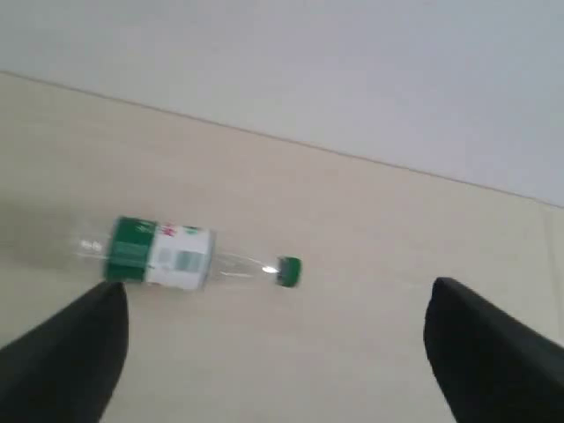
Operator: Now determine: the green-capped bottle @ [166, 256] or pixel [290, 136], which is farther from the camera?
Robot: Pixel [290, 136]
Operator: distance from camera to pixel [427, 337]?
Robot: 4.6 inches
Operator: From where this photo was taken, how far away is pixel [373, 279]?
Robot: 20.2 inches
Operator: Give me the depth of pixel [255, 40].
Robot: 16.8 inches
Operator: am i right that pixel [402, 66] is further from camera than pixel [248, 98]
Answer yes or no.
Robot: No
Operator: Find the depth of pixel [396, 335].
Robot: 19.3 inches
